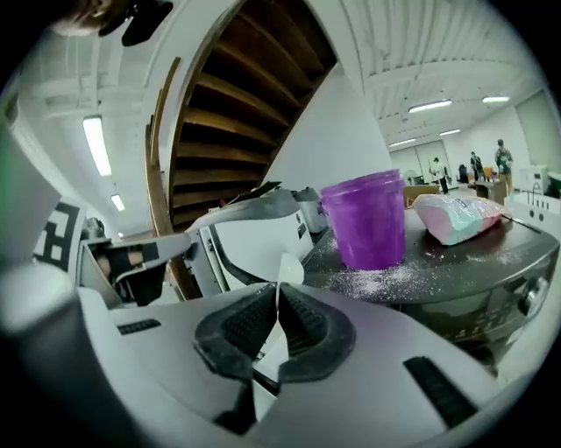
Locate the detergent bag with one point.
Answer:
(455, 217)

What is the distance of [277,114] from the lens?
1.22m

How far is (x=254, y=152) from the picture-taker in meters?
1.51

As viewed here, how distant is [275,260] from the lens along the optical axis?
486 mm

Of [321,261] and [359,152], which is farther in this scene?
[359,152]

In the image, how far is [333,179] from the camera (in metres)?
1.45

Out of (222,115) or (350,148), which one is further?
(350,148)

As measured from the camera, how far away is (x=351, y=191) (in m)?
0.19

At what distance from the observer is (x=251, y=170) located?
1745mm

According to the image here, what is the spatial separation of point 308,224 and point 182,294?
144.3cm

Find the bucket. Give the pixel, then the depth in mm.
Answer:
[367, 219], 195 mm

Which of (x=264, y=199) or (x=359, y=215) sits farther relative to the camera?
(x=264, y=199)

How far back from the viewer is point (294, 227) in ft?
1.93

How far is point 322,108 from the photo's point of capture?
122.0cm

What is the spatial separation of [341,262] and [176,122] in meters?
1.16

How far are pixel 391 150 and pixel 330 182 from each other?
4.59 metres

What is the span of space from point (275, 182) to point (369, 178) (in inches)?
20.77

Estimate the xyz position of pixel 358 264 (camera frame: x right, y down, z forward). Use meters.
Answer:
(0.146, 0.084, 0.218)

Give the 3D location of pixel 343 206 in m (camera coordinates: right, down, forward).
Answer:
(0.106, -0.021, 0.209)
